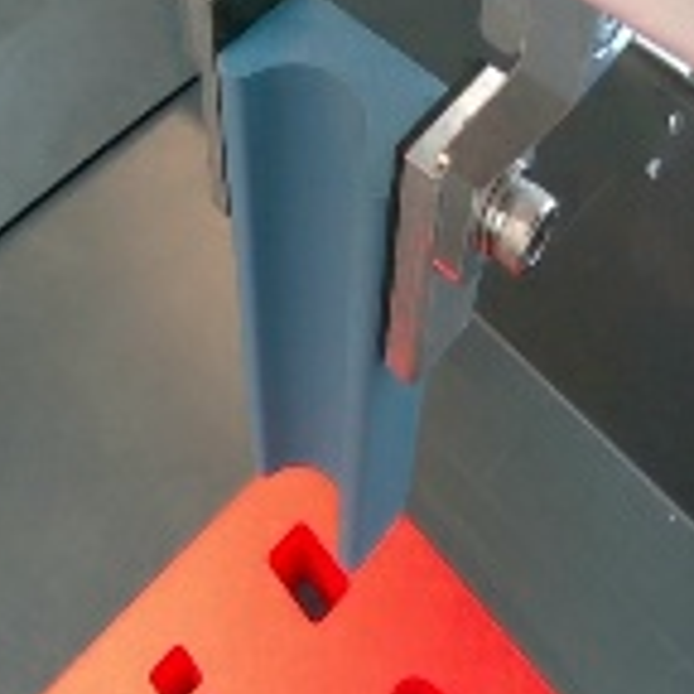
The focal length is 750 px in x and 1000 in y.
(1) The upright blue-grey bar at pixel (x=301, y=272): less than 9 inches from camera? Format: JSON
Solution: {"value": true}
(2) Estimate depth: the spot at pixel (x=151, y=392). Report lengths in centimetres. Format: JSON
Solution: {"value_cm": 44.4}
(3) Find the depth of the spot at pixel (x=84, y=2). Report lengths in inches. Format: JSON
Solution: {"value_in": 20.7}
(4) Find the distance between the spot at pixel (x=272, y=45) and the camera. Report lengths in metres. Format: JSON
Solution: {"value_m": 0.132}
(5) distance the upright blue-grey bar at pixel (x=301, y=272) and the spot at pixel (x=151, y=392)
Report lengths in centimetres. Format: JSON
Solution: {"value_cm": 30.8}
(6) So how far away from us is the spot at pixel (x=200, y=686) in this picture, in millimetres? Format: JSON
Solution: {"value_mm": 318}
